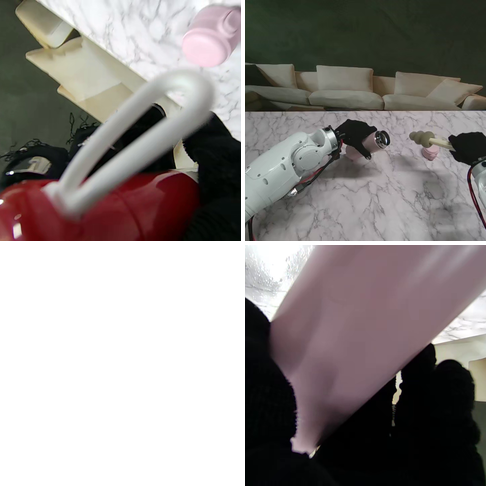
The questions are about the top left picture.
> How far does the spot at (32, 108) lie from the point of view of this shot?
20.5 inches
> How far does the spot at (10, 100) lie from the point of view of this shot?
19.8 inches
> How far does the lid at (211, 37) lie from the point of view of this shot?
8.2 inches
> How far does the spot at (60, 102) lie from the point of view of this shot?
21.5 inches
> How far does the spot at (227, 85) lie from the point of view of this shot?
13.0 inches
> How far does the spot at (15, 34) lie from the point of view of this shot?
19.6 inches
